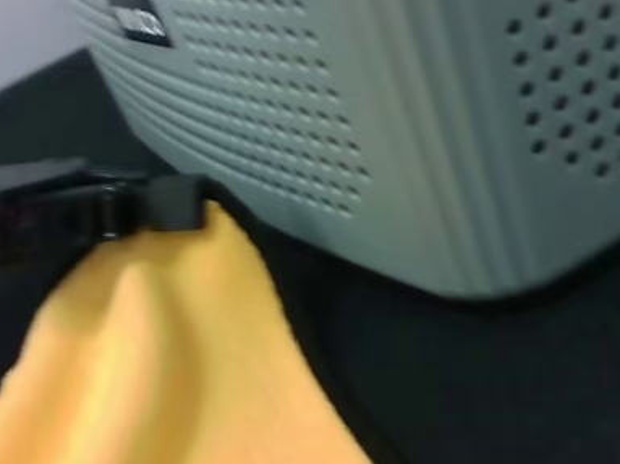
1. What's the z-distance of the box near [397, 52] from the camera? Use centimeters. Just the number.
27.2
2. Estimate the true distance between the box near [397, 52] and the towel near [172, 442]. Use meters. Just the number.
0.136
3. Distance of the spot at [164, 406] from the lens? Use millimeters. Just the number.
309
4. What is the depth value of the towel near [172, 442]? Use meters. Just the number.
0.302
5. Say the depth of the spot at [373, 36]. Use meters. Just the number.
0.272
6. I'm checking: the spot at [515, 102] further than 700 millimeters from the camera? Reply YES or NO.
NO.
